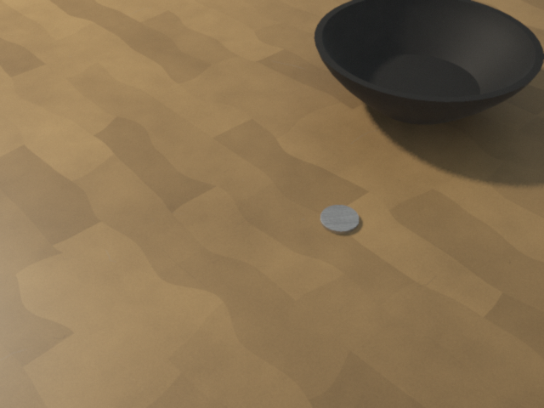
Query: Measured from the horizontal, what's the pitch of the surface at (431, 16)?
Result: roughly 52°
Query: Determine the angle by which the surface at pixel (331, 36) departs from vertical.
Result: roughly 34°
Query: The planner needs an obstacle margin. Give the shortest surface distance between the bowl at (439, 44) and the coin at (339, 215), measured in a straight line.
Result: roughly 61 millimeters
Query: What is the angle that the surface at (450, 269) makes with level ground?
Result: roughly 0°
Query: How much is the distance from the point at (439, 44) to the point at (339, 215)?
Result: roughly 165 millimeters
